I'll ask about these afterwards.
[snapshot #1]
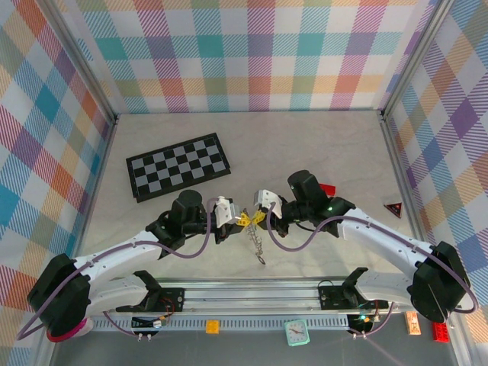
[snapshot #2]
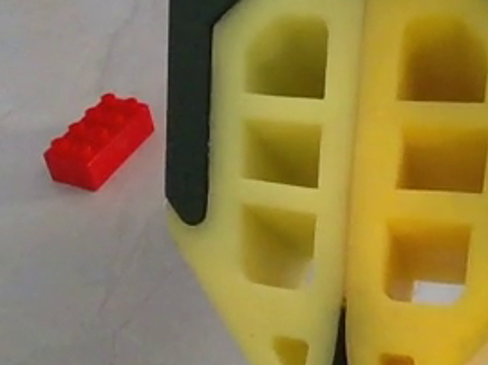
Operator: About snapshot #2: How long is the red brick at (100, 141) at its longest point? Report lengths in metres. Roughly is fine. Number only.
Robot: 0.07
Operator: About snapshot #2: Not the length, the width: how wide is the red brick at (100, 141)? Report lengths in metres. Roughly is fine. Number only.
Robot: 0.04
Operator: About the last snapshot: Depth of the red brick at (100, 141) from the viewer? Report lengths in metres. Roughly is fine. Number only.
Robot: 0.40
